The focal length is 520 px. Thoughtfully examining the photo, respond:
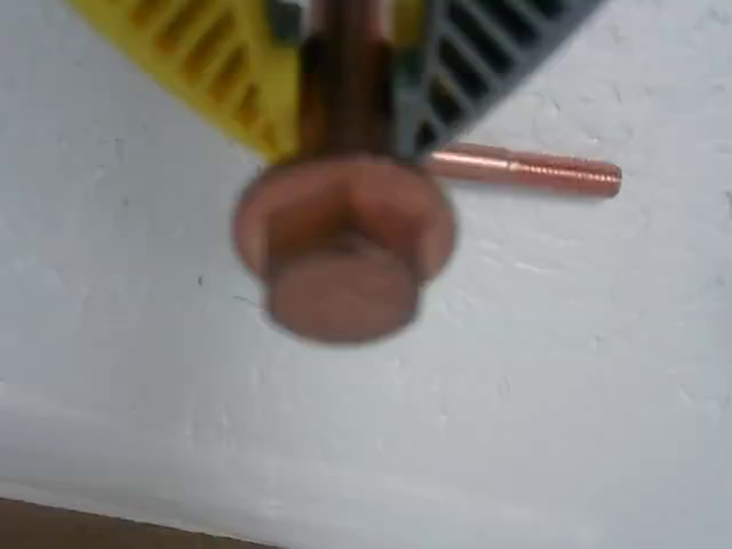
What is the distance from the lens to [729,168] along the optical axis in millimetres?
185

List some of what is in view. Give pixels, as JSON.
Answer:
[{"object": "copper bolt", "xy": [343, 245]}]
